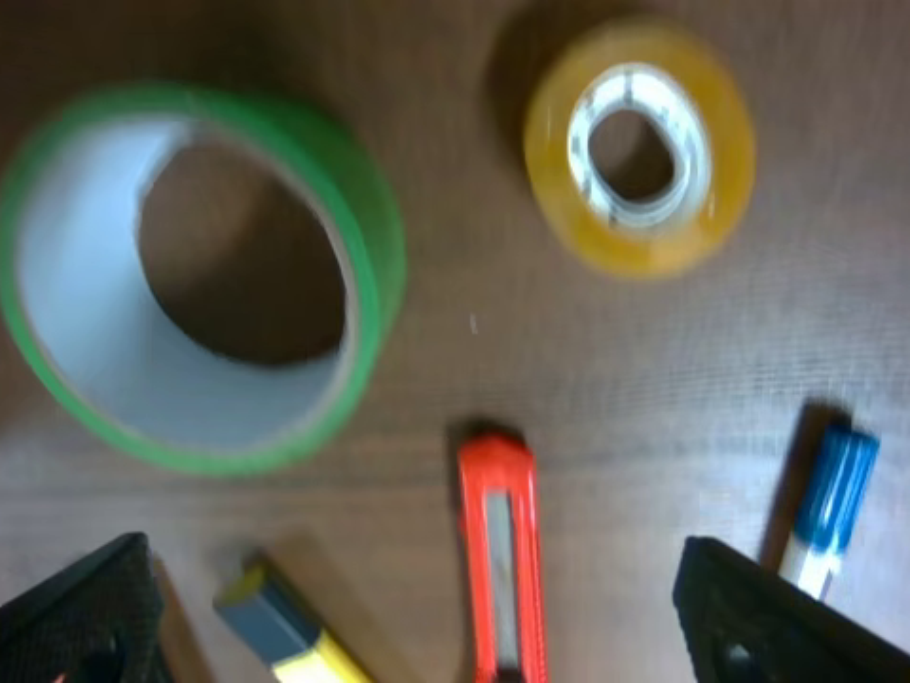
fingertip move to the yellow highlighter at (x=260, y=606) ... left by 6cm, down by 10cm, forward by 8cm
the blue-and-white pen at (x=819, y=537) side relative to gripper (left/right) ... right
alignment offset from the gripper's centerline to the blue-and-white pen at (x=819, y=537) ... right by 12cm, down by 6cm
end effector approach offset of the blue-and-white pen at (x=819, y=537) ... 7cm
